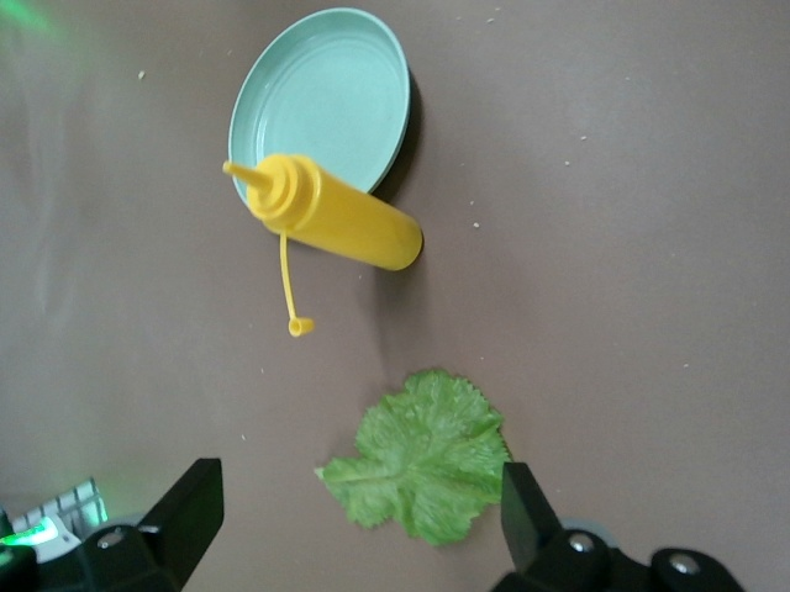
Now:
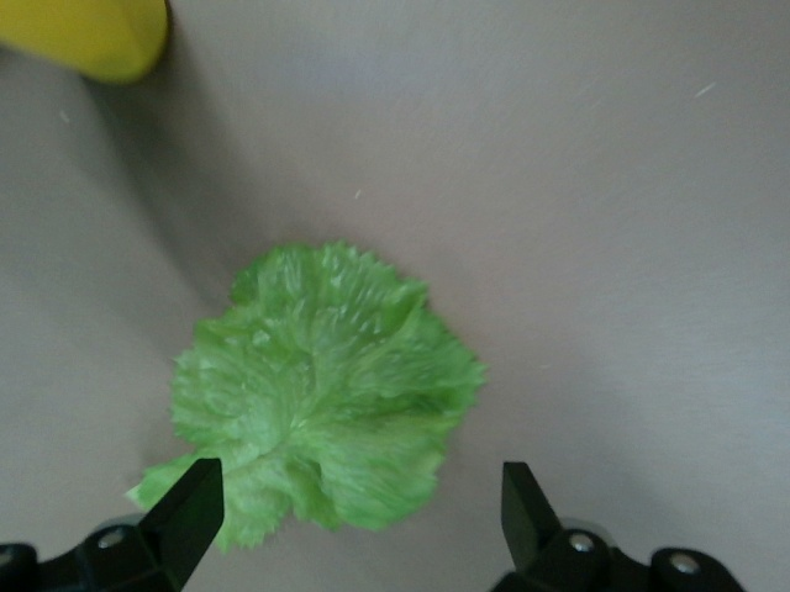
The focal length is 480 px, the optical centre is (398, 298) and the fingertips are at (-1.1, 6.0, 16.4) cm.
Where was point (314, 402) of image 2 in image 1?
[424, 458]
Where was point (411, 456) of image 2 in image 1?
[463, 507]
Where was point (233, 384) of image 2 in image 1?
[388, 432]
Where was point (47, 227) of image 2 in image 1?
[330, 321]
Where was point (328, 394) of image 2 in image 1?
[433, 456]
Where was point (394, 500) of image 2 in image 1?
[447, 528]
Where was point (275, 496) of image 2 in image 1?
[387, 503]
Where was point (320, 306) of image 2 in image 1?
[444, 409]
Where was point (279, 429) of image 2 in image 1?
[401, 465]
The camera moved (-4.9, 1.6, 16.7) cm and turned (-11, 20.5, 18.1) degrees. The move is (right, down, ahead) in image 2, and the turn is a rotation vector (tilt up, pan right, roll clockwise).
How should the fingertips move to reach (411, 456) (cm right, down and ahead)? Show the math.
Same point in image 1: (463, 507)
Lens distortion: small
Corrected for the turn = (463, 507) rotated by (11, -20.5, -18.1) degrees = (337, 403)
Shift in x = 337 − 411 = -74 px
Pixels from centre = 337 − 398 = -61 px
Depth = (focal length × move right − pixels from centre × move ahead) ÷ shift = (480 × (-4.9) − (-61) × 16.7) ÷ (-74) = (-2352 − (-1018.7)) ÷ (-74) = -1333.3 ÷ (-74) = 18.0 cm
Right of the camera = (x − centre x) × depth ÷ focal length = (411 − 398) × 18.0 ÷ 480 = 0.5 cm
Down from the camera = (y − centre y) × depth ÷ focal length = (456 − 298) × 18.0 ÷ 480 = 5.9 cm
Offset = (right, down, depth) − fingertips = (0.5, 5.9, 18.0) − (-1.1, 6.0, 16.4) = (1.6, -0.1, 1.6) cm
Is that point where the fingertips would close? no
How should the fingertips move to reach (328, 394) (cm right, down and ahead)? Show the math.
Same point in image 1: (433, 456)
Lens distortion: small
Corrected for the turn = (433, 456) rotated by (11, -20.5, -18.1) degrees = (295, 371)
Shift in x = 295 − 328 = -33 px
Pixels from centre = 295 − 398 = -103 px
Depth = (focal length × move right − pixels from centre × move ahead) ÷ shift = (480 × (-4.9) − (-103) × 16.7) ÷ (-33) = (-2352 − (-1720.1)) ÷ (-33) = -631.9 ÷ (-33) = 19.1 cm
Right of the camera = (x − centre x) × depth ÷ focal length = (328 − 398) × 19.1 ÷ 480 = -2.8 cm
Down from the camera = (y − centre y) × depth ÷ focal length = (394 − 298) × 19.1 ÷ 480 = 3.8 cm
Offset = (right, down, depth) − fingertips = (-2.8, 3.8, 19.1) − (-1.1, 6.0, 16.4) = (-1.7, -2.2, 2.7) cm
Is that point where the fingertips would close? no
